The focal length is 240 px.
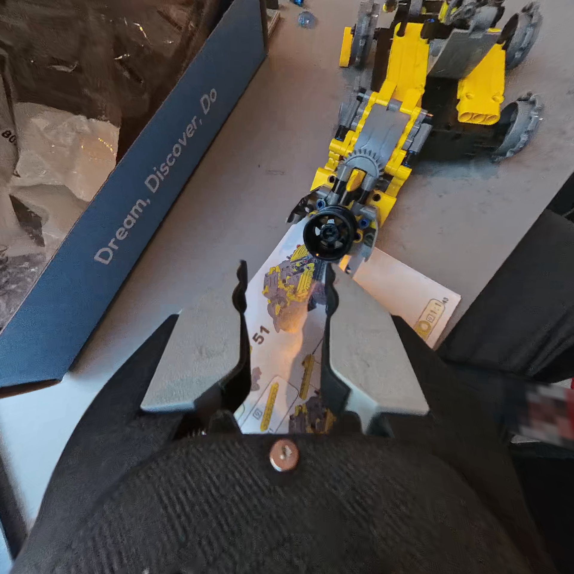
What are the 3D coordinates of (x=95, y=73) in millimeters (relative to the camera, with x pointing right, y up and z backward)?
(-117, 130, -147)

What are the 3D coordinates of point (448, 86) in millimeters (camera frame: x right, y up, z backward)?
(109, 135, -162)

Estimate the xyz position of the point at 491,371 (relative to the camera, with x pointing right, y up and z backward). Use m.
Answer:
(0.209, -0.086, -0.246)

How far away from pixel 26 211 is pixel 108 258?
5.3cm

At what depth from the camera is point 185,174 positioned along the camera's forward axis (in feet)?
0.63

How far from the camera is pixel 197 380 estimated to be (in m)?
0.07

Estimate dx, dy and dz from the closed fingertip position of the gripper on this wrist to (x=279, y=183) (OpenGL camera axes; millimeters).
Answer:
(-6, 68, -41)

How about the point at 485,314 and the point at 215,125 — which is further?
the point at 485,314

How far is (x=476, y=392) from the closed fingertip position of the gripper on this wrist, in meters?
0.24

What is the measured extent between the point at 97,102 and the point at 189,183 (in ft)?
0.23

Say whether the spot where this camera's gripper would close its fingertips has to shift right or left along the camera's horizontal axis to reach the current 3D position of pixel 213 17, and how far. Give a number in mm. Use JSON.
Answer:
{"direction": "left", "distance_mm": 51}

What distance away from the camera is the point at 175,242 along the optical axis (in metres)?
0.19

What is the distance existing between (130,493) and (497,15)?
0.935 ft

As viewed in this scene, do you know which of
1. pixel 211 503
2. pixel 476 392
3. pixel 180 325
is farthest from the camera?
pixel 476 392

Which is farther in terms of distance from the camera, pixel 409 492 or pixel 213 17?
pixel 213 17

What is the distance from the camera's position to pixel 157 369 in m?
0.07

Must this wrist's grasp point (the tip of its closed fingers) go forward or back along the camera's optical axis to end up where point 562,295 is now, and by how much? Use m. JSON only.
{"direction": "forward", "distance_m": 0.095}

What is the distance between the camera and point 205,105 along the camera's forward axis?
177 mm

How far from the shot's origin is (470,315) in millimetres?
272

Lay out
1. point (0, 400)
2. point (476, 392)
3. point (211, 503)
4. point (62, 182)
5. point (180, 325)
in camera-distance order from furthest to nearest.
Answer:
1. point (476, 392)
2. point (0, 400)
3. point (62, 182)
4. point (180, 325)
5. point (211, 503)

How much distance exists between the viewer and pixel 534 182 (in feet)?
0.59

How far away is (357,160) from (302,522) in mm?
158

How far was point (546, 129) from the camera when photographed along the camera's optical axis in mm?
188

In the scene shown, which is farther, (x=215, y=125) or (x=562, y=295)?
(x=562, y=295)

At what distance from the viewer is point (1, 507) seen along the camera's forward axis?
150 mm

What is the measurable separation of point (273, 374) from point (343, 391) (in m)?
0.10

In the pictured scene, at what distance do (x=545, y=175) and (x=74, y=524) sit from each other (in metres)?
0.30
